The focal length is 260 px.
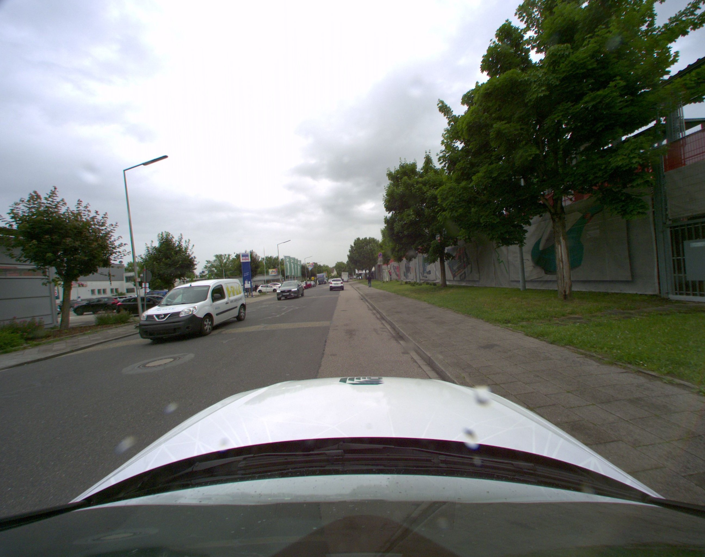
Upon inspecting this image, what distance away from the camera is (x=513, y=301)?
8.67m

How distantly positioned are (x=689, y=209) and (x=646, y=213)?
37.1 inches

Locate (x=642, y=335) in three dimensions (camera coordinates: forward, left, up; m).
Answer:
(4.18, -4.52, -0.92)

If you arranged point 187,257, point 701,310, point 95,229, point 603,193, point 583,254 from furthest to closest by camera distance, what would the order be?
point 187,257 > point 95,229 > point 583,254 > point 603,193 > point 701,310

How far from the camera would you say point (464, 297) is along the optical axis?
1144 centimetres

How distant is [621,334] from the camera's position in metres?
4.28

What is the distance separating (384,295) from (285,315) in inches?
328

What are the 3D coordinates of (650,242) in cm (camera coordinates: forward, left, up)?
(757, -842, 98)

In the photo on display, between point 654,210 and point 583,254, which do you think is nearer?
point 654,210

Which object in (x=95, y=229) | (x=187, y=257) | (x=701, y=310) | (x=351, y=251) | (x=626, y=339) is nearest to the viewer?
(x=626, y=339)

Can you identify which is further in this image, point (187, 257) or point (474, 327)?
point (187, 257)

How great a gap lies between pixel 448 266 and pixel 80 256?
892 inches

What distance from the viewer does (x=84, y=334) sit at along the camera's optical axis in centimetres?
1167

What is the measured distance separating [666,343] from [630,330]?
86 cm

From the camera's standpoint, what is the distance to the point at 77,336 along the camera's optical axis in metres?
11.3

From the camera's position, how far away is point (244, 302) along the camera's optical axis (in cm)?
1112

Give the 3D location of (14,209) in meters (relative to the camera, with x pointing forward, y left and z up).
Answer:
(11.03, 14.35, 2.78)

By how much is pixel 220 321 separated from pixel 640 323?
10993 millimetres

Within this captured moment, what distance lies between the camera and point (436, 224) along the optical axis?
1491 centimetres

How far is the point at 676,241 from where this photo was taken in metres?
6.98

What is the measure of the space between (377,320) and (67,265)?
1512 cm

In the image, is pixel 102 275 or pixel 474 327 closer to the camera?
pixel 474 327

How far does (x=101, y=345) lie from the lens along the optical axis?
29.9 feet
